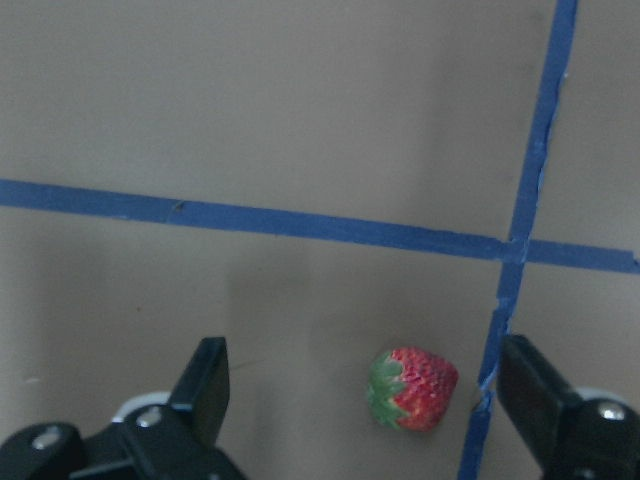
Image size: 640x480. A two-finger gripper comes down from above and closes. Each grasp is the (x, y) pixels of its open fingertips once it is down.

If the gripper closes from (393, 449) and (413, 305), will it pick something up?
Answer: Yes

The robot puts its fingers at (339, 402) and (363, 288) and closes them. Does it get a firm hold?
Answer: No

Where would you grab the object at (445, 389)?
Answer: [[403, 433], [421, 323]]

